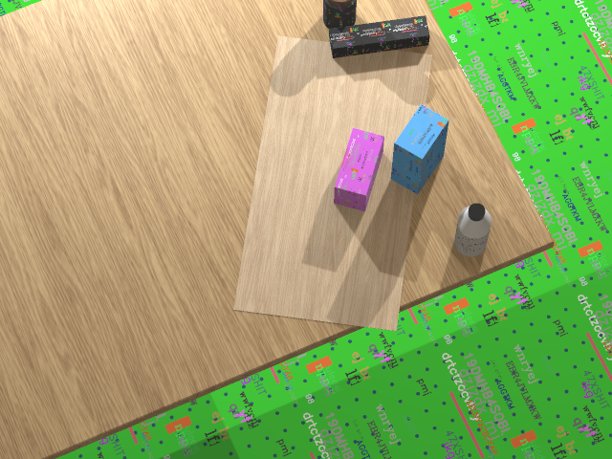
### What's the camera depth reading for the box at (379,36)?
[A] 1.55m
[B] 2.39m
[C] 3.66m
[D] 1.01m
C

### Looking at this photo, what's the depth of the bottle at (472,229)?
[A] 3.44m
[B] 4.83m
A

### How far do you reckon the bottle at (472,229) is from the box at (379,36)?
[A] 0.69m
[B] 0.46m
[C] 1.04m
B

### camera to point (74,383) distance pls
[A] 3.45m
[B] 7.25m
A

